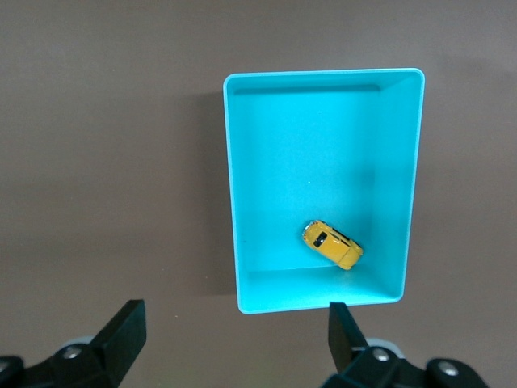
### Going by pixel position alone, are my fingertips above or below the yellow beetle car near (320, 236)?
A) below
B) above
A) below

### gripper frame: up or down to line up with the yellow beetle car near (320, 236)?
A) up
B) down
B) down

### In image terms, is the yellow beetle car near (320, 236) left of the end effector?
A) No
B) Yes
A) No

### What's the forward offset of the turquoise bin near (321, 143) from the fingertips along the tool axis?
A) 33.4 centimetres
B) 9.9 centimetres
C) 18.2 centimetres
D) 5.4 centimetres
A) 33.4 centimetres

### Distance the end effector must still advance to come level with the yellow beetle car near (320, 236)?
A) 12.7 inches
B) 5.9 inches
A) 12.7 inches

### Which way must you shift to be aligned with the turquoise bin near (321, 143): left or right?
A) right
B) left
A) right

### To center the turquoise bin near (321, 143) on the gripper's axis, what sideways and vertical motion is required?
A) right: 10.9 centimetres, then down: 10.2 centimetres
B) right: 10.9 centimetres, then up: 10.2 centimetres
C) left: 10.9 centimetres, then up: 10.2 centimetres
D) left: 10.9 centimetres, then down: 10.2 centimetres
B) right: 10.9 centimetres, then up: 10.2 centimetres

